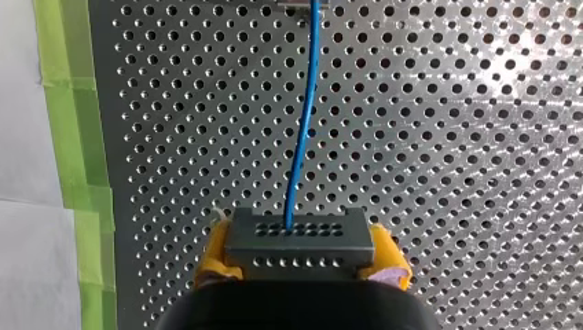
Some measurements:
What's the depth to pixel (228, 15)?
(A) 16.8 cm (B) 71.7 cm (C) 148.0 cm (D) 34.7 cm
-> D
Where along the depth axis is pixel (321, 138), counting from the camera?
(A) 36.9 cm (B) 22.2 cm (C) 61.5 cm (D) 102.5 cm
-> A
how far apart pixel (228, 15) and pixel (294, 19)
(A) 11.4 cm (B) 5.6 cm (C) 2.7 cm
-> B
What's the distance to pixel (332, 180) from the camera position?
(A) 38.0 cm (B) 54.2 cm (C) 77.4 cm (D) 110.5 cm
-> A
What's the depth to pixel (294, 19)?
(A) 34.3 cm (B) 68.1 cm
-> A
